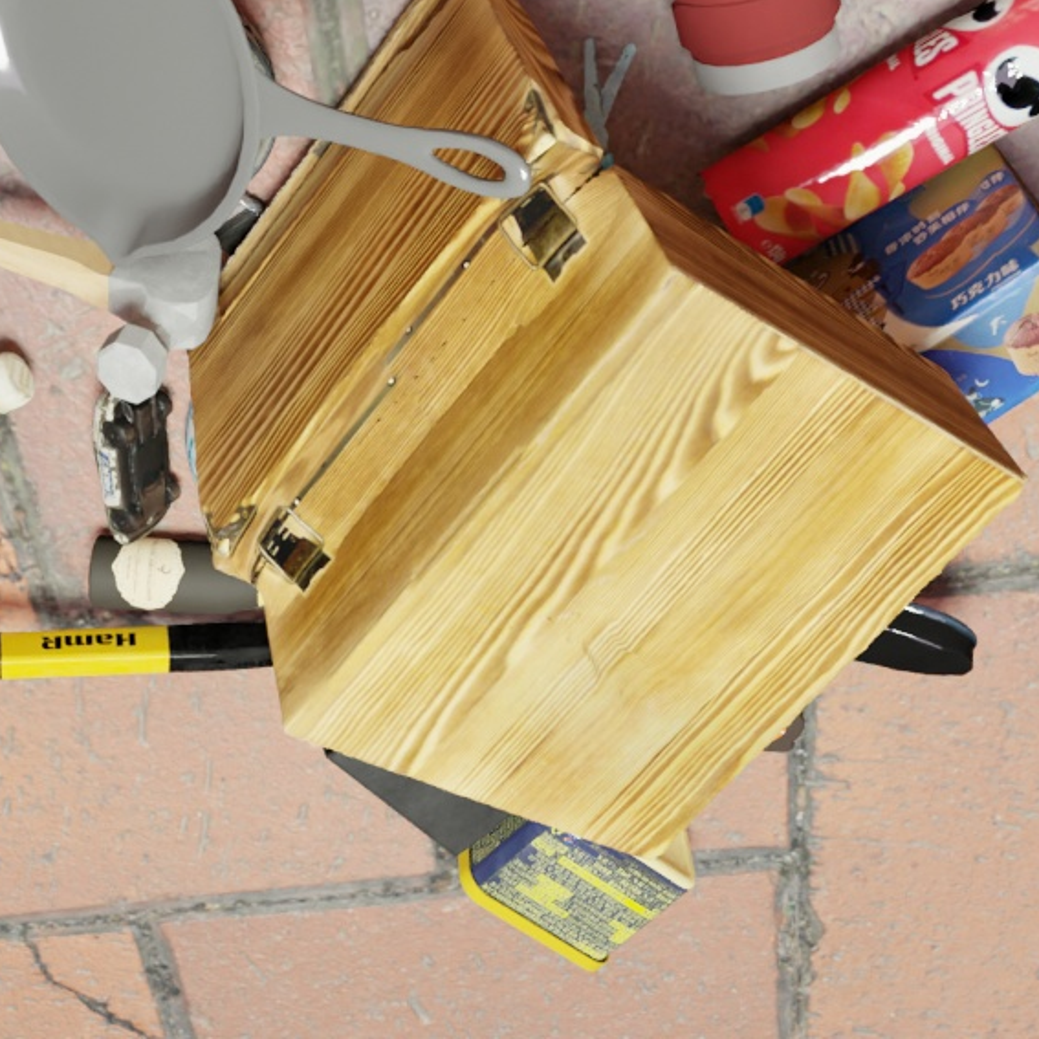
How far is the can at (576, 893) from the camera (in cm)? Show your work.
Edges: (457, 862), (694, 883)
Real size ≈ 16.7 cm
Size in pixels = √((694 - 457)² + (883 - 862)²) = 238 px
Focal length ≈ 1680 px
Distance = focal length × real size / size in pixels = 1680 × 16.7 / 238 = 117.9 cm
